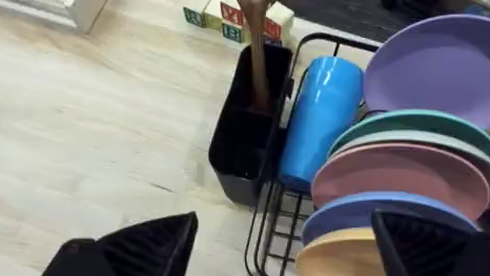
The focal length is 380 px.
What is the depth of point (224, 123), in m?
0.39
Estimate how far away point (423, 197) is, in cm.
31.8
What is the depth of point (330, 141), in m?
0.43
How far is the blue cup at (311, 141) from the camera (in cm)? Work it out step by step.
Physical span ≈ 15.9 cm
Endpoints: (292, 189), (344, 60)
Span in pixels = √((344 - 292)² + (189 - 60)²) = 139 px
Depth = focal length × physical span / span in pixels = 380 × 15.9 / 139 = 43.5 cm
